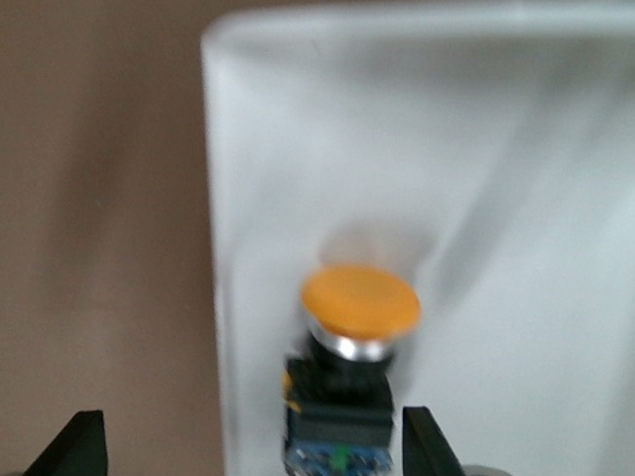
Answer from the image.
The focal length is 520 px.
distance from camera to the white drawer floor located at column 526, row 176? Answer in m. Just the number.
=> 0.197
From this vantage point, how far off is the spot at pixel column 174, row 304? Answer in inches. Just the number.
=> 16.6
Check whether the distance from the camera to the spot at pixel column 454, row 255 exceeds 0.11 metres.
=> Yes.
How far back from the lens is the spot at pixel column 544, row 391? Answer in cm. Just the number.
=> 23.3
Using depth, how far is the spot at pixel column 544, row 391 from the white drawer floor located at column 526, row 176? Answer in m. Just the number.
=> 0.100
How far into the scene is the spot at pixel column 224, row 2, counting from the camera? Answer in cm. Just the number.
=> 34.7
